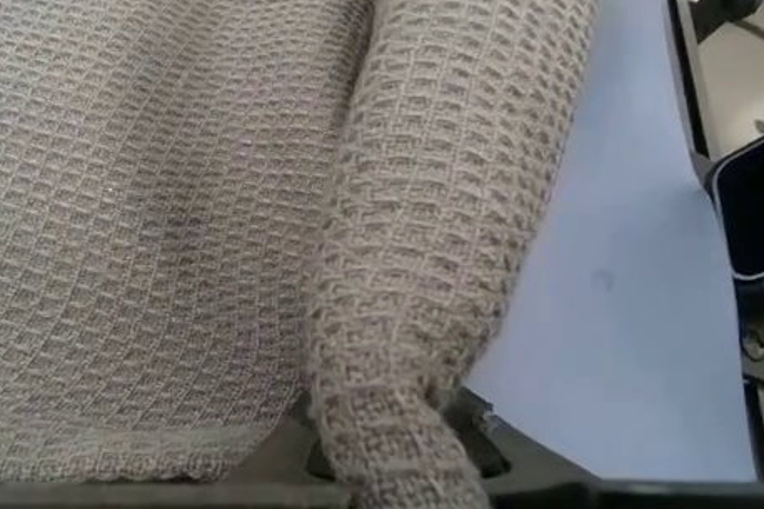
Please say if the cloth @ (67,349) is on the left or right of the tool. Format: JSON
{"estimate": "left"}
